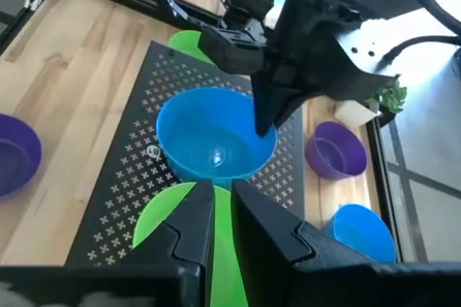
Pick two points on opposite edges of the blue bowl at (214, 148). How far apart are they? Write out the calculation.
True span: about 12.2 cm
Opposite edges: (156, 126), (275, 146)
Span in pixels = sqrt((275 - 156)^2 + (146 - 126)^2) = 121 px
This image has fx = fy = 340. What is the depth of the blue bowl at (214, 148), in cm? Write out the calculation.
Depth = focal length * true span / span in pixels = 340 * 12.2 / 121 = 34.3 cm
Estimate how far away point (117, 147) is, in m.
0.34
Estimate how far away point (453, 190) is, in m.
2.18
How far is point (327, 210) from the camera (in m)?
0.60
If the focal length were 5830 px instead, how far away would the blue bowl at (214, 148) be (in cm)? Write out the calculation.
Depth = focal length * true span / span in pixels = 5830 * 12.2 / 121 = 587.8 cm
